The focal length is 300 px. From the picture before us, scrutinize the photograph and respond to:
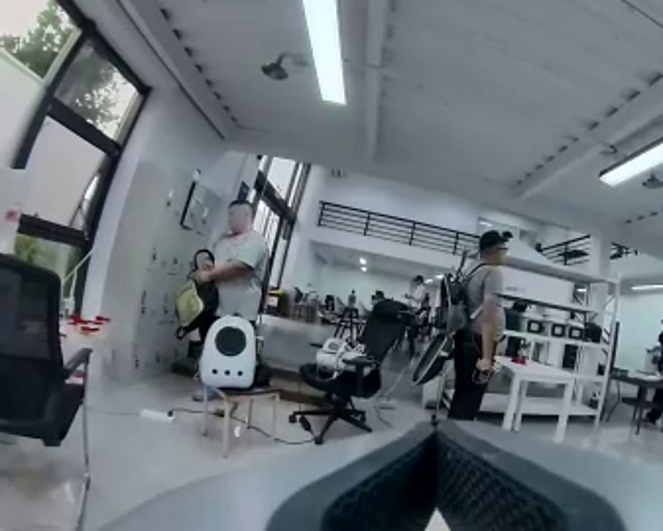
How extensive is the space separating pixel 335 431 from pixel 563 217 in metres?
3.76

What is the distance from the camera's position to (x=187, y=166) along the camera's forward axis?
3.32 metres

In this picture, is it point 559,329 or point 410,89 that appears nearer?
point 410,89

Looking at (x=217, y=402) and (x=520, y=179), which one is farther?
(x=520, y=179)

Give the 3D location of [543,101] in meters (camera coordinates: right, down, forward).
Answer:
(1.623, -1.396, 1.826)

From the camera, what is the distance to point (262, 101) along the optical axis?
315.7 cm

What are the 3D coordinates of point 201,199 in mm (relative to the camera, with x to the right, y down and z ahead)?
(-1325, -655, 3050)

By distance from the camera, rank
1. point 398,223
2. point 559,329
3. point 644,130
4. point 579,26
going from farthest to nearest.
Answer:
point 398,223 > point 559,329 > point 644,130 > point 579,26

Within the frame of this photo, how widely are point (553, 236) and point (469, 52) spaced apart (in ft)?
12.72

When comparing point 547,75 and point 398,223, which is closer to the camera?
point 547,75

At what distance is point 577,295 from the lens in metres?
3.46

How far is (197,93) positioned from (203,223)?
133.8 cm

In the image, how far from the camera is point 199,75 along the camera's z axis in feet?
9.28

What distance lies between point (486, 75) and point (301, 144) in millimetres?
2391

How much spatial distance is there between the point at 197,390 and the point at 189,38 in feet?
10.09

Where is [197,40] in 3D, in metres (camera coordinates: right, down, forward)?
(-1.305, -1.962, 2.355)

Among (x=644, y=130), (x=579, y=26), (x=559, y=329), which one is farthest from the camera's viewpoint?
(x=559, y=329)

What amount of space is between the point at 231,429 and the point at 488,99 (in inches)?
129.81

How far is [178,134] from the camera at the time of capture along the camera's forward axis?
118.87 inches

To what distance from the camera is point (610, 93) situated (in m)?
1.39

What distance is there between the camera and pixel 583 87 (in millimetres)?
1495

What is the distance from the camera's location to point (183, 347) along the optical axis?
317.6cm

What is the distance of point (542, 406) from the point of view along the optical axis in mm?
2555
